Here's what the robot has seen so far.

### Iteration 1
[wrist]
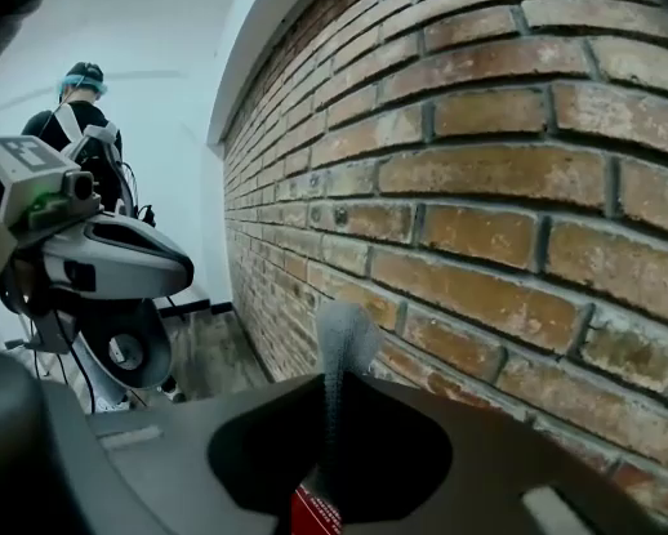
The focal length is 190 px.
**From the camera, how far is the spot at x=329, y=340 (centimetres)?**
10.2 centimetres

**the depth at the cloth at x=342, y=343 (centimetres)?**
9.9 centimetres


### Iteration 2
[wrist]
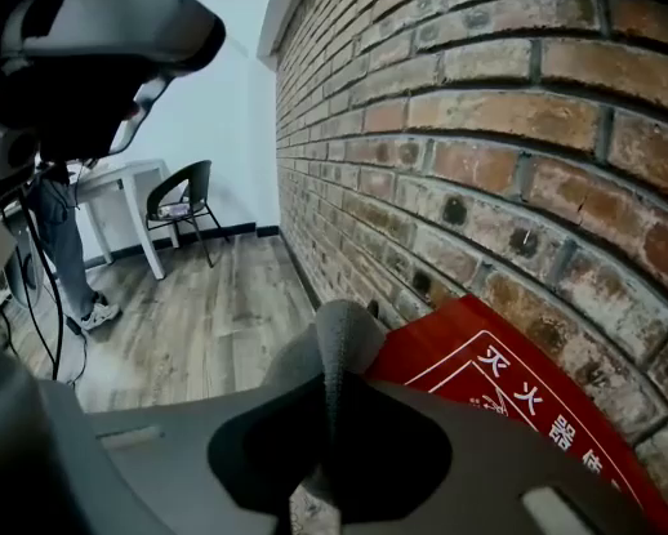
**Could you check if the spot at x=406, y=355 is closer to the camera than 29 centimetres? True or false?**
true

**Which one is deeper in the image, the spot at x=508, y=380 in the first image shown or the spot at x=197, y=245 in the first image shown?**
the spot at x=197, y=245 in the first image shown

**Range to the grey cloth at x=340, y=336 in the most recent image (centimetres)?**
9.9 centimetres


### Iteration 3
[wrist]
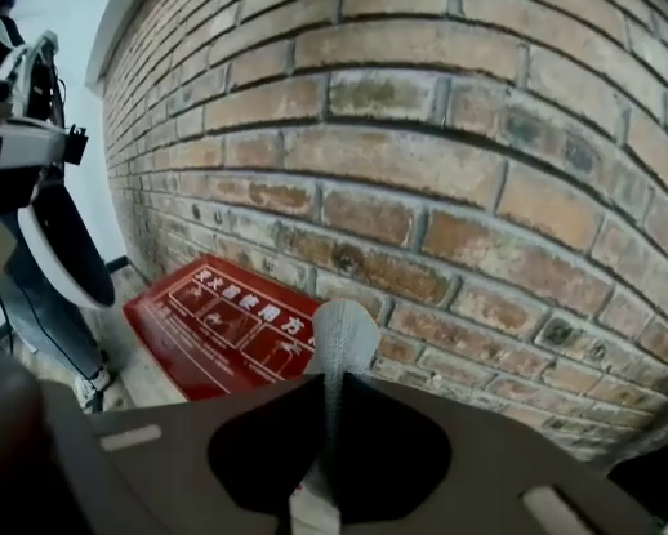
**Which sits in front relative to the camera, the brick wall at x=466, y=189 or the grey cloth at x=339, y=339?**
the grey cloth

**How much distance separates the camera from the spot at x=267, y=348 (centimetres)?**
20.1 centimetres

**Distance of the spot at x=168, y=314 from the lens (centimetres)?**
22.4 centimetres

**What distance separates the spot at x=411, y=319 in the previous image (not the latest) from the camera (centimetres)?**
31.6 centimetres

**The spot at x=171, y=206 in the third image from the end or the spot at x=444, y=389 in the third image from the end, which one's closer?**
the spot at x=444, y=389 in the third image from the end

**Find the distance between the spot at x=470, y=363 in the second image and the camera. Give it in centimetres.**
11.5 centimetres

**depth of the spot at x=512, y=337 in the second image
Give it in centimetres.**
12.7 centimetres

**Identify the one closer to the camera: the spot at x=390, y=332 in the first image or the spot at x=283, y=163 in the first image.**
the spot at x=390, y=332 in the first image

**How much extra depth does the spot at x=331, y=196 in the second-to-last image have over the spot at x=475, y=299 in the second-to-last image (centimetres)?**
37.8 centimetres

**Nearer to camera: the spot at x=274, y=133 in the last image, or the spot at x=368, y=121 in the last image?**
the spot at x=368, y=121 in the last image

